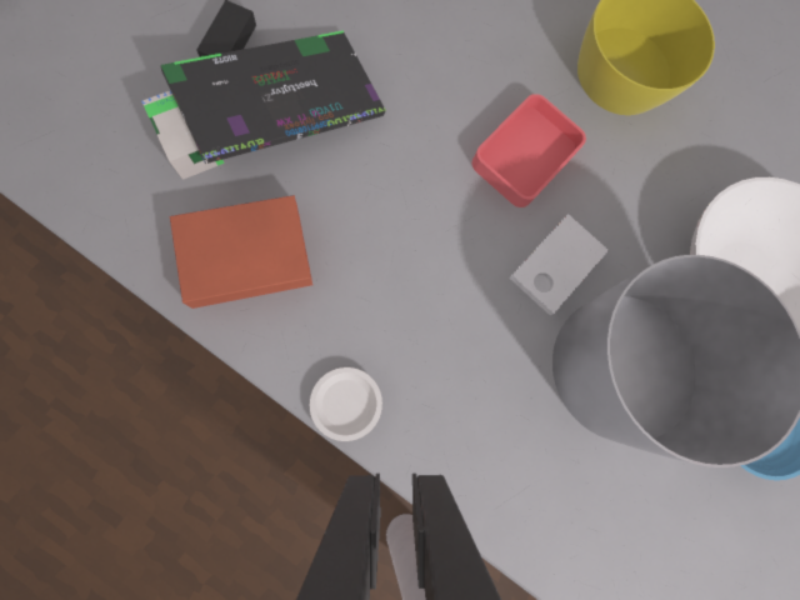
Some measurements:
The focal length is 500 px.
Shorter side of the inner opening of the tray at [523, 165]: 5.9 centimeters
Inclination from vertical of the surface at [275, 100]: 77°
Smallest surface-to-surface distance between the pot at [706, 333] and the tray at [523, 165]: 9.7 centimeters
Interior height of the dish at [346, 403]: 0.9 centimeters
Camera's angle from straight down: 13°
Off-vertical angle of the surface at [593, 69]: 10°
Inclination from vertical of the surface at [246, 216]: 90°
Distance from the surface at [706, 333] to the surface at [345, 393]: 29.2 centimeters
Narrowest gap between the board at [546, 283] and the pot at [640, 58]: 11.2 centimeters
